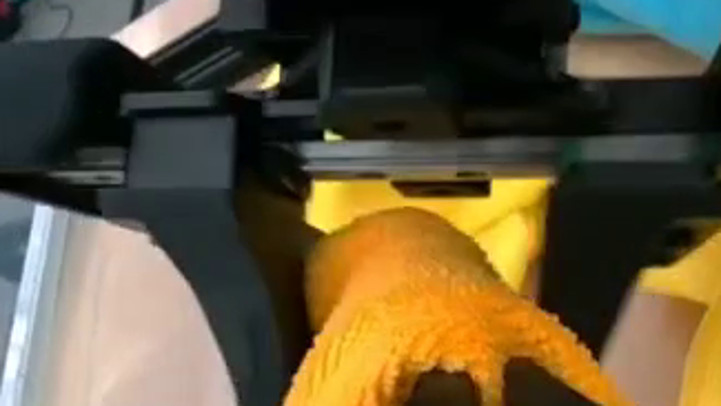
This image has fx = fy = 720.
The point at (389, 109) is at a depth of 12 centimeters.
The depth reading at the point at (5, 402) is 27 centimeters.
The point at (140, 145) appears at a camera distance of 14 centimeters.
